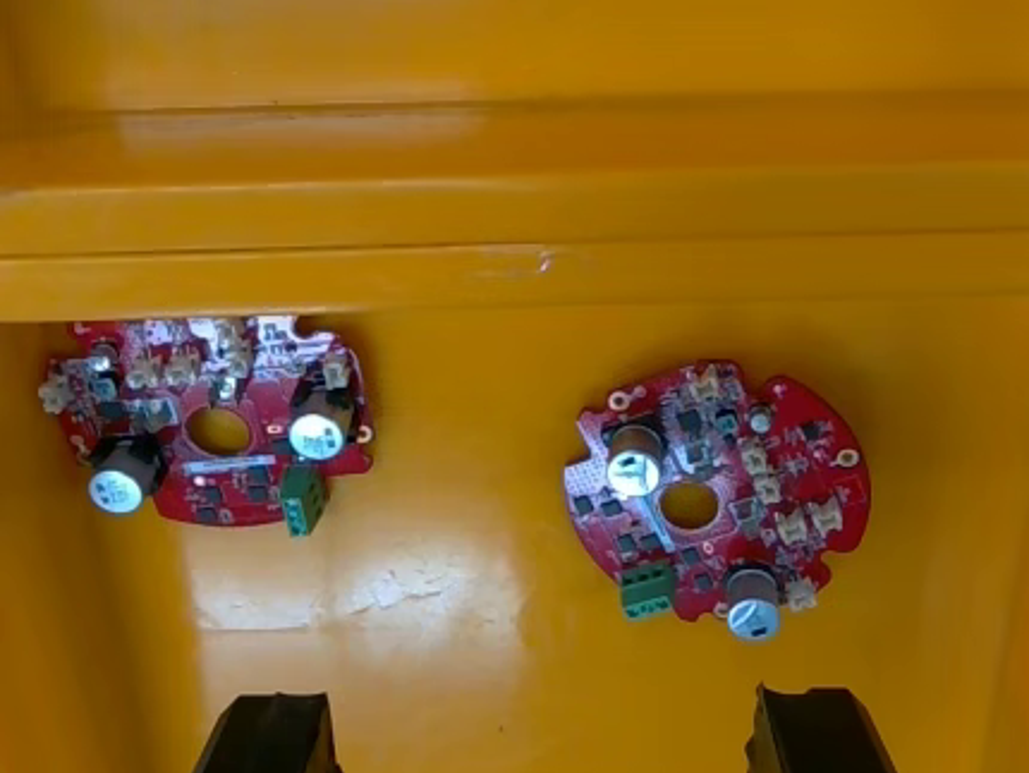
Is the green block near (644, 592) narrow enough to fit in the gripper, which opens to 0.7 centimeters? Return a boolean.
false
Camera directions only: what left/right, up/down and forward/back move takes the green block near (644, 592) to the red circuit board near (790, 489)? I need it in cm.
right by 4.2 centimeters / up by 3.5 centimeters / back by 1.3 centimeters
